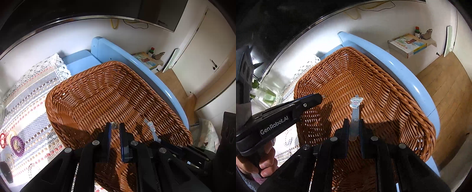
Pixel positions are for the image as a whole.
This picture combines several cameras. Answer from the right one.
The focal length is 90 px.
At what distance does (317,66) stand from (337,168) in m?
0.246

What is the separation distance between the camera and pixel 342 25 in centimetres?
30.5

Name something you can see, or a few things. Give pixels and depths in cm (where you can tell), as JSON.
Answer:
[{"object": "brown wicker basket", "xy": [354, 76], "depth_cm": 22.8}, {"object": "glass vase", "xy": [265, 94]}, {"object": "book", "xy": [407, 42], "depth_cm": 40.5}, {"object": "clear hair clip", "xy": [355, 118]}]

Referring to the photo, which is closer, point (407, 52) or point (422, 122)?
point (422, 122)

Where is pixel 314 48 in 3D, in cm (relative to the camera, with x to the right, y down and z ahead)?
(-18.0, -23.0, 34.0)

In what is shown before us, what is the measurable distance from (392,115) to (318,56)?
1.339 feet

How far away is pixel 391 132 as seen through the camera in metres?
0.139

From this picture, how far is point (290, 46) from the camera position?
0.910ft

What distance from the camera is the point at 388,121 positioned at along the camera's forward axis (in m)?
0.147

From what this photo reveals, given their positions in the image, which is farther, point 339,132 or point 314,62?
point 314,62

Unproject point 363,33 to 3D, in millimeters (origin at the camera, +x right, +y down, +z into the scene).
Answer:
(49, -328, 368)

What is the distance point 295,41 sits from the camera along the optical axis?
27.2cm

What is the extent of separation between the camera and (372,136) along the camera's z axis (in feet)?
0.282

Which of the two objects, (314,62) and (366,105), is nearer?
(366,105)

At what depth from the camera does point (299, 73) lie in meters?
0.384

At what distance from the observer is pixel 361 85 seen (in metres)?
0.208

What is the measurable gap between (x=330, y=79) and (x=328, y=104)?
7.6 centimetres

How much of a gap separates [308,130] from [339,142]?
12.0cm
